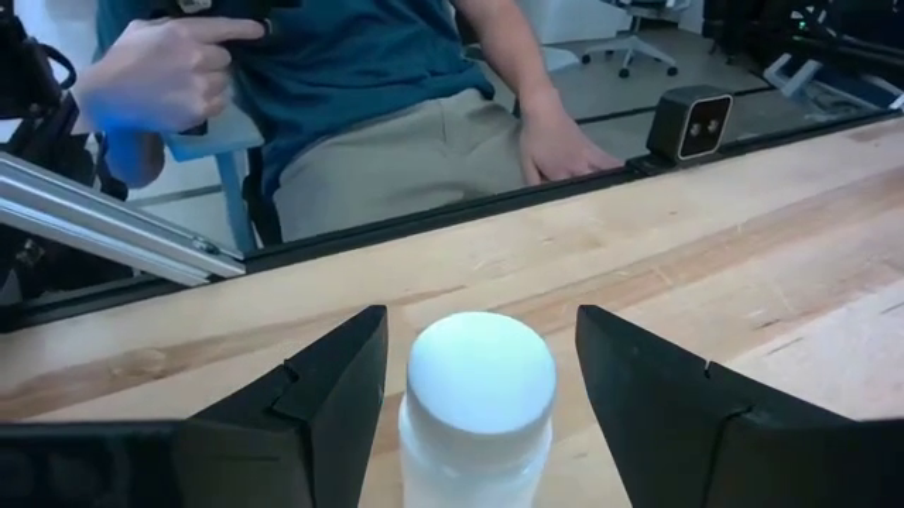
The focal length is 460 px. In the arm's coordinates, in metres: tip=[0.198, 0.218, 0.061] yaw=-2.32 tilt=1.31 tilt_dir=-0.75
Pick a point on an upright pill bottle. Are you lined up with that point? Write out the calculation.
Upright pill bottle: at (478, 398)
Spot straight below the gripper: (491, 342)
Gap right in the picture ≈ -0.003 m
Gap up in the picture ≈ -0.015 m
Picture right, in the arm's axes = (cos(yaw), sin(yaw)) = (cos(-2.32), sin(-2.32)) = (-0.681, -0.732)
Picture up, in the arm's axes = (-sin(yaw), cos(yaw)) = (0.732, -0.681)
Move = gap right × picture right + gap up × picture up = -0.003 × (-0.681, -0.732) + (-0.015) × (0.732, -0.681) = (-0.009, 0.012) m
New position = tip + move = (0.198, 0.218) + (-0.009, 0.012) = (0.189, 0.230) m
Distance to move = √((-0.009)² + 0.012²) = 0.015 m
Lined up (within 0.02 m)? 0.015 < 0.02, so yes
